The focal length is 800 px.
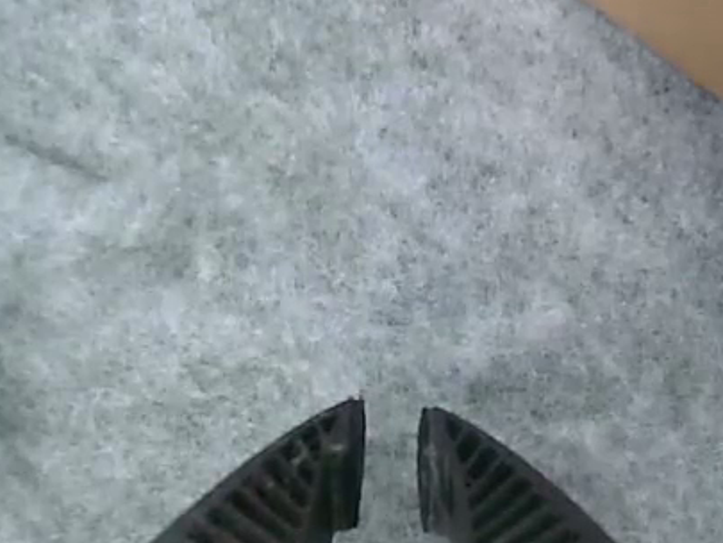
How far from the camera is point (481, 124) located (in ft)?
0.488

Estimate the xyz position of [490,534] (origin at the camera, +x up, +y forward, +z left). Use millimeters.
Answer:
(-33, 99, -16)

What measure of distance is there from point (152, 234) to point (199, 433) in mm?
35

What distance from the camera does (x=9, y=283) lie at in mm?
143

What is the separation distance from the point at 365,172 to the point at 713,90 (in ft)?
0.224

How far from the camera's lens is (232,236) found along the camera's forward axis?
0.477 feet

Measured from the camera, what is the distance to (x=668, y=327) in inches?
5.66

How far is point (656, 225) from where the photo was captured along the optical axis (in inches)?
5.77

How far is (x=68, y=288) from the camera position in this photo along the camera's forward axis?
0.471ft

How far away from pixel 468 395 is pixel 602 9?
76mm

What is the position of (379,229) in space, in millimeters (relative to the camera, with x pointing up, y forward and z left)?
(8, 146, -3)

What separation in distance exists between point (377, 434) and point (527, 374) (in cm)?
2.9

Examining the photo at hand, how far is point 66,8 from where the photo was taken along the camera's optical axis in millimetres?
149

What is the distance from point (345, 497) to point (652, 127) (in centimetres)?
8.9

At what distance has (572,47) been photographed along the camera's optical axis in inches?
5.93

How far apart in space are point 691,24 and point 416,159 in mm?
53

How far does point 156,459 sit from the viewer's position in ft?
0.458

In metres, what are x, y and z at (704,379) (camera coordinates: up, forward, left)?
(-0.020, 0.142, -0.063)
